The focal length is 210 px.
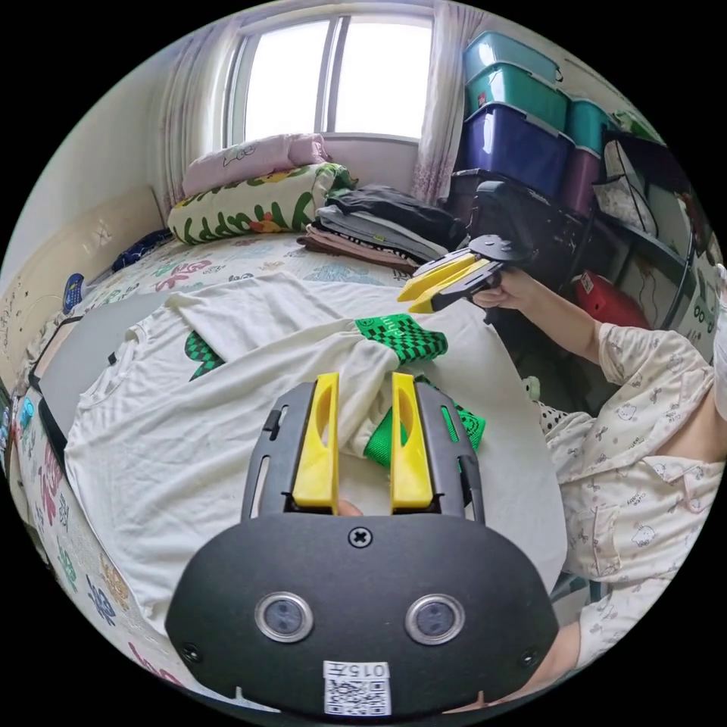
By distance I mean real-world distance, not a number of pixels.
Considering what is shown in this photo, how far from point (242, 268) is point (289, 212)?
2.746ft

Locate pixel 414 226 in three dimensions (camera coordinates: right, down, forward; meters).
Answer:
(0.257, -0.765, 0.965)

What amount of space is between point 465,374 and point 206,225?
8.001 feet

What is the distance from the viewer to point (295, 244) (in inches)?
50.33

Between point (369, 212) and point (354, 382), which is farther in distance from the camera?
point (369, 212)

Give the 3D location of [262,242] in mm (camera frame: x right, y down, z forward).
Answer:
(-793, -971, 1331)

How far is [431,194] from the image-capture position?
184.4cm

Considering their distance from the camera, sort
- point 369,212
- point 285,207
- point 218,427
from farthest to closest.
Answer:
point 285,207 > point 369,212 > point 218,427

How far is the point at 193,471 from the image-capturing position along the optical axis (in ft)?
0.96

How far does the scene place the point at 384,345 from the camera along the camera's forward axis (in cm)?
45.4

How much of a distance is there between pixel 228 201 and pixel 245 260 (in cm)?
103.4

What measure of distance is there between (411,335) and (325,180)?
1.69 metres

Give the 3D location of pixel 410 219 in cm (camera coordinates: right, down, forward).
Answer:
(23.3, -80.8, 95.5)

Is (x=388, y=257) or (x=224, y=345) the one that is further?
(x=388, y=257)

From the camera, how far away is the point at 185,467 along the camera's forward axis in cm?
29.5

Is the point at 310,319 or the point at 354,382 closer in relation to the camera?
the point at 354,382

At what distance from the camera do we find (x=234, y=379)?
422 millimetres

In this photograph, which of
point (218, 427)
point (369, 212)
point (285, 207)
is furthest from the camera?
point (285, 207)

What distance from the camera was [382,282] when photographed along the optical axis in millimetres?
927

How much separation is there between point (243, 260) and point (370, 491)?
1.37 metres

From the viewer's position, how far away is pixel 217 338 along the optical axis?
1.718 feet

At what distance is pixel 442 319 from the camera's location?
68.7 centimetres

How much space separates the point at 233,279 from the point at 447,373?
3.368 feet
